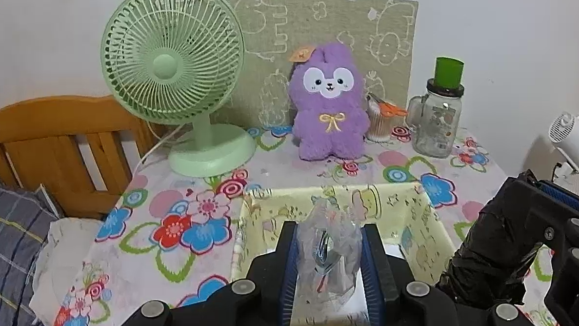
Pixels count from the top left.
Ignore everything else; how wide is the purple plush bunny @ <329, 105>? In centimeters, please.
13.2 centimeters

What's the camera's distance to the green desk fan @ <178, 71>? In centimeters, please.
35.6 centimeters

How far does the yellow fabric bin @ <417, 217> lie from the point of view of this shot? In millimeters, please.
318 millimeters

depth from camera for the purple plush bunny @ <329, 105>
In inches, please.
20.6 inches

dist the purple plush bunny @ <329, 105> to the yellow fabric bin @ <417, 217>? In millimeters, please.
275 millimeters

